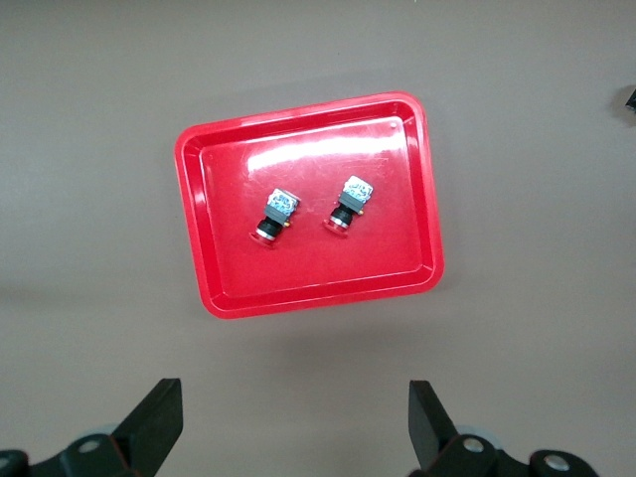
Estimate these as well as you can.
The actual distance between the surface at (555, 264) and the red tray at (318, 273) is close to 32.9 cm.
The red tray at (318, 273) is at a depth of 54.5 cm.
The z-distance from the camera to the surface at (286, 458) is 58.0 cm.
